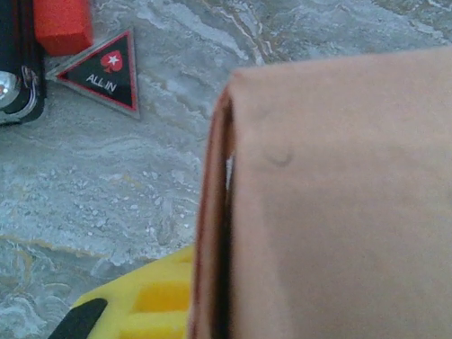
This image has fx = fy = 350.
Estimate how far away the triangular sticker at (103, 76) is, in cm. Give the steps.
Real span ≈ 5.2 cm
Opposite edges: (55, 81), (135, 74)
Span in the image = √((135 − 55)² + (81 − 74)²) = 80 px
Distance from the camera = focal length × real span / span in the image = 350 × 5.2 / 80 = 22.8 cm
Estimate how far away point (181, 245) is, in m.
0.23
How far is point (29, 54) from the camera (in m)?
0.20
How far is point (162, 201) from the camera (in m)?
0.23
